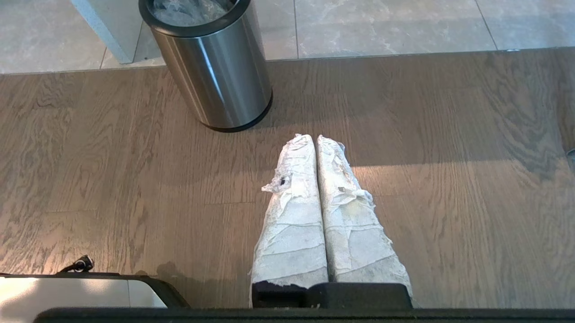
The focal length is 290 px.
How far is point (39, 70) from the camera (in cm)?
88.9
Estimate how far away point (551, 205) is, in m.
0.720
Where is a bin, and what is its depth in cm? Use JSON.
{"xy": [215, 67], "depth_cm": 57.5}
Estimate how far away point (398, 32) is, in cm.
93.1
